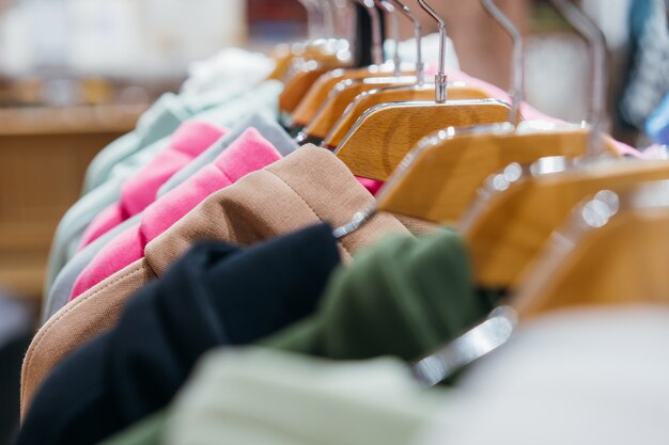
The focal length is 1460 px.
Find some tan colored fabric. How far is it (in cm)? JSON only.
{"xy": [223, 222], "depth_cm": 104.6}
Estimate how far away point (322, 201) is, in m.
1.035
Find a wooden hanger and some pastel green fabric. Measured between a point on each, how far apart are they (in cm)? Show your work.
Wooden hanger: pixel (467, 167), depth ≈ 99.6 cm
Pastel green fabric: pixel (137, 162), depth ≈ 156.9 cm
Gap across the image ≈ 30.5 cm
Depth gap = 156.9 - 99.6 = 57.3 cm
Straight-line distance = sqrt(gap across the image^2 + depth gap^2) = sqrt(30.5^2 + 57.3^2) = 64.9 cm
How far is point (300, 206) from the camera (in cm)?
103.4
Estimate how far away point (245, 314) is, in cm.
86.2
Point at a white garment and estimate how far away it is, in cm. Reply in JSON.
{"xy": [228, 70], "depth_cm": 200.9}
